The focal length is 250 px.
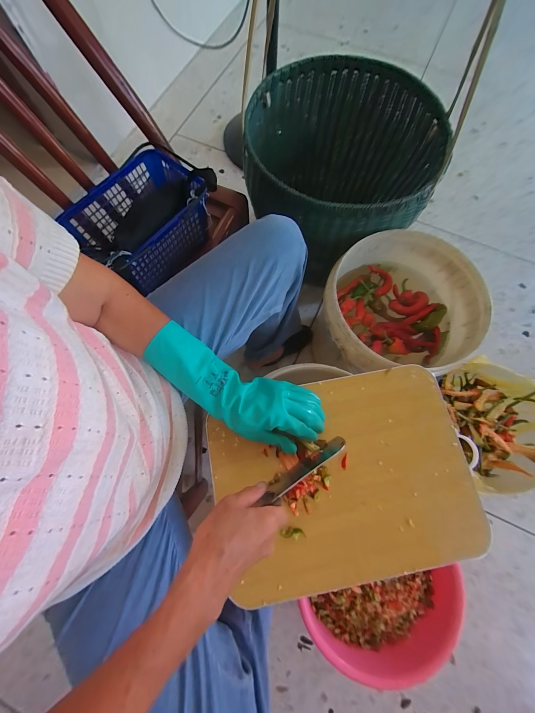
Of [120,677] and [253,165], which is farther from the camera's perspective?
[253,165]

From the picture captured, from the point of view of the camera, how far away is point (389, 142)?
714 mm

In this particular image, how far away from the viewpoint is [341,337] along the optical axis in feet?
1.657

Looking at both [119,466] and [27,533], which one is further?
[119,466]

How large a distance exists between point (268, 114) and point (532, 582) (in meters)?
1.443

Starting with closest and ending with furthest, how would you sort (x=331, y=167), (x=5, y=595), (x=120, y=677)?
(x=5, y=595)
(x=120, y=677)
(x=331, y=167)

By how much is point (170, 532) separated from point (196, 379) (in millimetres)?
243

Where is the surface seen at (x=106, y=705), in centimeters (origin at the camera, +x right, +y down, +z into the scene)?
(-10.9, 23.5, 16.8)

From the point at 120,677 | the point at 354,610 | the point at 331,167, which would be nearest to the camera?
the point at 120,677

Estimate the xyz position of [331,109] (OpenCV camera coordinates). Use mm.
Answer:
(175, -680, 688)

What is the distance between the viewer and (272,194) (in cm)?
53.3

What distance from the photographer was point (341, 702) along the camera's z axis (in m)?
0.599

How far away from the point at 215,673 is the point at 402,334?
63.4cm

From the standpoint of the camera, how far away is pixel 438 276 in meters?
0.585

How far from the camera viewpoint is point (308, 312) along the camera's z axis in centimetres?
86.2

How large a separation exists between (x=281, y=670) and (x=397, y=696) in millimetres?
291

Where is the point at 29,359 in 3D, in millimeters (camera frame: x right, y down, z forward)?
(-158, 2, 166)

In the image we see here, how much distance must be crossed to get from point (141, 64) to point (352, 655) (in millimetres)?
2061

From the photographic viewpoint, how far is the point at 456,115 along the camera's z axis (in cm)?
53.3

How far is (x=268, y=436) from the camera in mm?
374

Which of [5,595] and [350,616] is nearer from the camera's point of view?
[5,595]

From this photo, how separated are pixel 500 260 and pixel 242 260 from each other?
1.038 metres

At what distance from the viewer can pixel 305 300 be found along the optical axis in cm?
87.1
